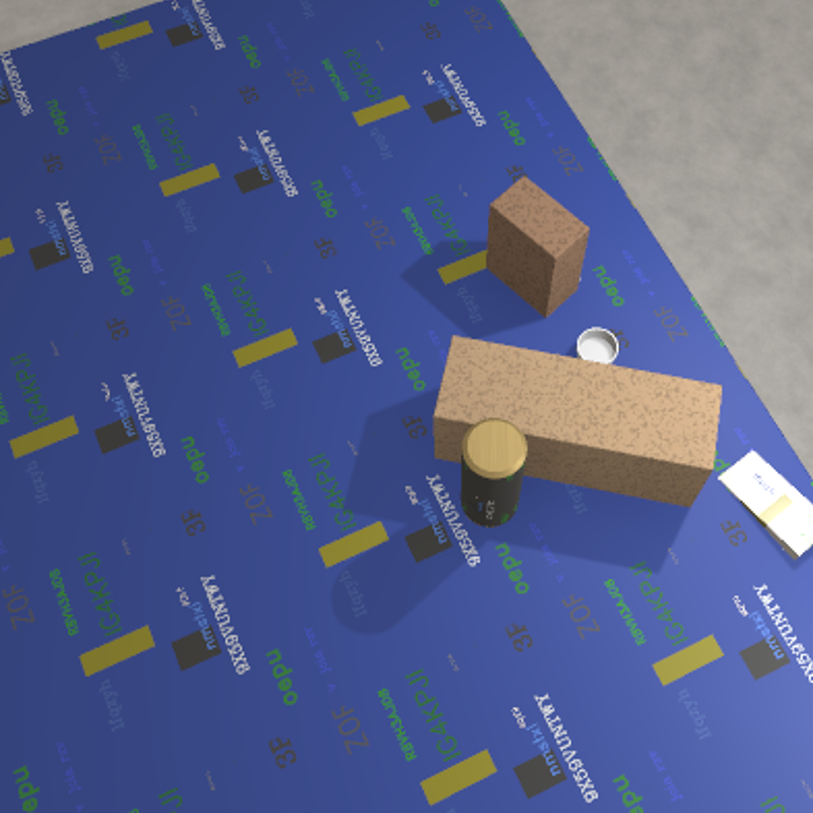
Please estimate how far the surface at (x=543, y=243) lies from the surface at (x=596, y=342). 13 cm.
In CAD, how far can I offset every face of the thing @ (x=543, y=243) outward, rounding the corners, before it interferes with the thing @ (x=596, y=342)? 4 cm.
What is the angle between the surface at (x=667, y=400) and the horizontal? 0 deg.
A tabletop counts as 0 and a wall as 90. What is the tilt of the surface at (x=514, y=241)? 89 deg.
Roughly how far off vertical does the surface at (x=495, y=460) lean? 89 deg.
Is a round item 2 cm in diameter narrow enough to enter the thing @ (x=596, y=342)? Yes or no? Yes.
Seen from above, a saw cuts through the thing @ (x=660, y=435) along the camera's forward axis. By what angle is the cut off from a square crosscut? 13 deg.
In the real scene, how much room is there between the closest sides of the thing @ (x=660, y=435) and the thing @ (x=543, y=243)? 9 cm.
